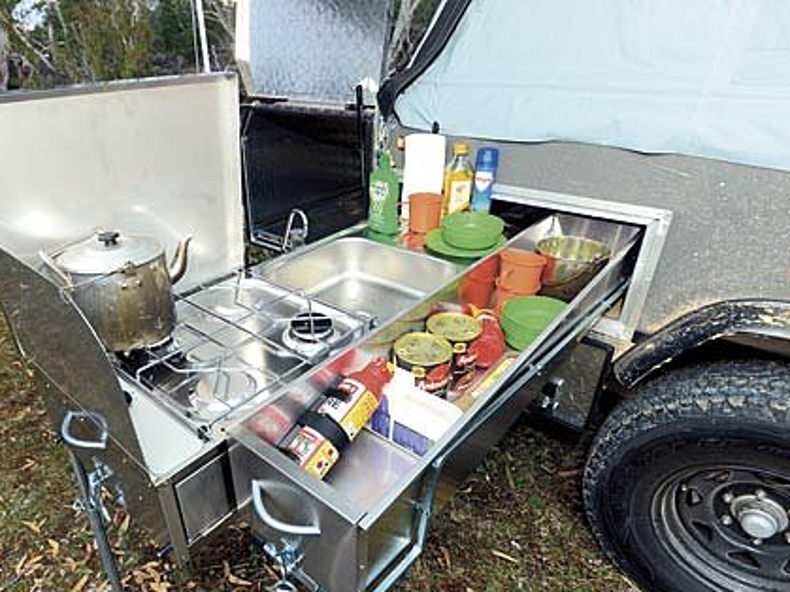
> Can you tell if the paper towel roll at <423, 164> is closer to the camera than the kettle lid at <108, 253>? Write 1 for yes and 0 for no.
0
> Can you tell if the round metal bowl at <570, 264> is closer to the camera than pixel <89, 144>? Write 1 for yes and 0 for no.
0
> Can you tell if the metal kettle at <123, 287> is closer to the camera than pixel <200, 278>? Write 1 for yes and 0 for no.
1
> Can you tell if pixel <702, 261> is closer to the camera than pixel <572, 374>? Write 1 for yes and 0 for no.
1
